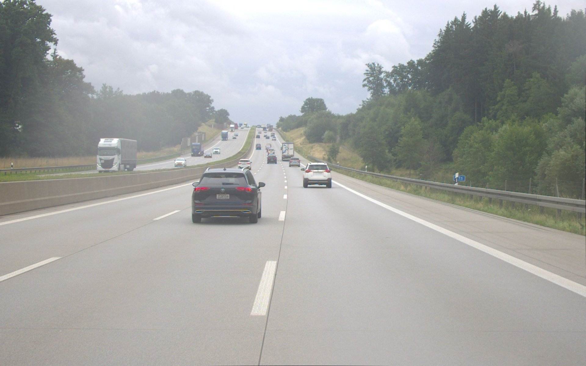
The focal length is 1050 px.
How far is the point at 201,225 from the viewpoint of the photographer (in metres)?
25.8

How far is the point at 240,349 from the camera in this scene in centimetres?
867

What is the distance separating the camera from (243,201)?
24.8 metres

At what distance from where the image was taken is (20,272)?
14560 millimetres

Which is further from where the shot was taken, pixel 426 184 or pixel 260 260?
pixel 426 184

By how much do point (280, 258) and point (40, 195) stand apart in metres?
19.9

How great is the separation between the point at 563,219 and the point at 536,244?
22.1 feet

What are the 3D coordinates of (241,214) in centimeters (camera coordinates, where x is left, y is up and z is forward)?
(118, -84, 2481)

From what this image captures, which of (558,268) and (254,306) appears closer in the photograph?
(254,306)

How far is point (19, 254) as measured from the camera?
17.4 m

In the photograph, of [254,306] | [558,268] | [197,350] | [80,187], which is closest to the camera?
[197,350]

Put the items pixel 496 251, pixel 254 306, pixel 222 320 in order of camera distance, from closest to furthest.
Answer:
1. pixel 222 320
2. pixel 254 306
3. pixel 496 251

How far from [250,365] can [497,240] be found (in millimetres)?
14449

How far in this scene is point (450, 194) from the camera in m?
46.5

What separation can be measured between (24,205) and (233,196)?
35.9ft

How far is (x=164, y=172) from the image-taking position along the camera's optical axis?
67.8 m

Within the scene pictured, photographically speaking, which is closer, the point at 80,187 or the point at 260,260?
the point at 260,260

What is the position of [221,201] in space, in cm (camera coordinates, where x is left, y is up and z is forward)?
(163, -51, 2467)

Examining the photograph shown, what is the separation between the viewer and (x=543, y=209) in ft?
107

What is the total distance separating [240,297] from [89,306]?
1.77 m

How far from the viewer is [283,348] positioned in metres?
8.78

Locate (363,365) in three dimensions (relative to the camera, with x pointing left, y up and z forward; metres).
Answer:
(-0.56, -1.43, 8.07)

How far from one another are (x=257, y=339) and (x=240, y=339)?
0.15m
